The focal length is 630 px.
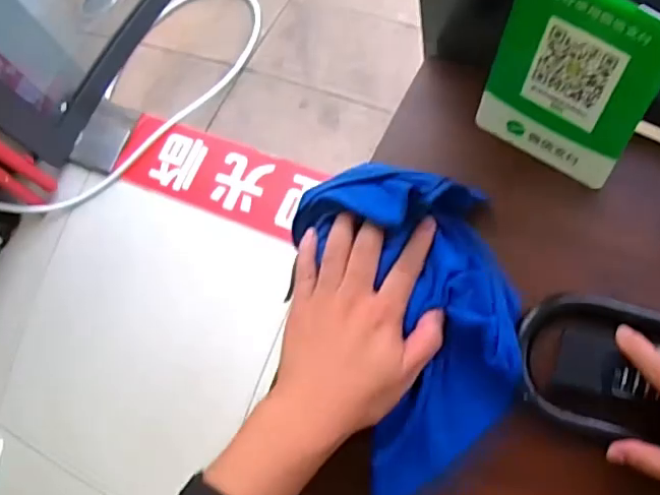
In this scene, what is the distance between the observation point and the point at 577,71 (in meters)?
0.40

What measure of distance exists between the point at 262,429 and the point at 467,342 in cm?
15.3

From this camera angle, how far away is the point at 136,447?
1854 mm

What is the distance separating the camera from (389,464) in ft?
1.35

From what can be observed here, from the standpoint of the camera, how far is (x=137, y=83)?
174.7cm

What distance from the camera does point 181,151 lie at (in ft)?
5.28

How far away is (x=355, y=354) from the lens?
402mm

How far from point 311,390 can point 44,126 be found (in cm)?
154.5

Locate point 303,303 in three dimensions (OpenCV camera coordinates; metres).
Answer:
(-0.019, 0.038, 0.439)

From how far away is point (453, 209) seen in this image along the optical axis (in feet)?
1.47

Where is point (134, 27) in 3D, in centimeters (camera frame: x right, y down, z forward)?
(-57.3, -61.1, 161.4)

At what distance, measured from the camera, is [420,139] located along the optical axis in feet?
1.63

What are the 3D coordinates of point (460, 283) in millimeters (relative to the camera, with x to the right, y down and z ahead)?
(92, 25, 434)

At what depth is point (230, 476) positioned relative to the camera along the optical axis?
1.172 ft

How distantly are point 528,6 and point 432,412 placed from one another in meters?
0.29
